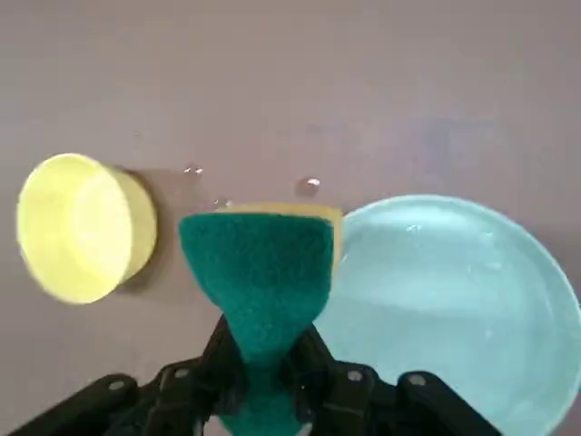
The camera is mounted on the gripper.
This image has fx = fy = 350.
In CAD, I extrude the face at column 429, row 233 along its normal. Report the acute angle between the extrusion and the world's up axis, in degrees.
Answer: 4°
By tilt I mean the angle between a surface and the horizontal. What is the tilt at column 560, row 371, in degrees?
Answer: 22°
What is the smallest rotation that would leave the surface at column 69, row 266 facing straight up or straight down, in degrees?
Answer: 71°
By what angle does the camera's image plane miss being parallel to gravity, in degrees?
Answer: 72°
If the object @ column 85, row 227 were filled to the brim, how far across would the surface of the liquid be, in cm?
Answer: 11 cm
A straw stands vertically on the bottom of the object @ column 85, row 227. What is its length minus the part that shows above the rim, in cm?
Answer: 4 cm
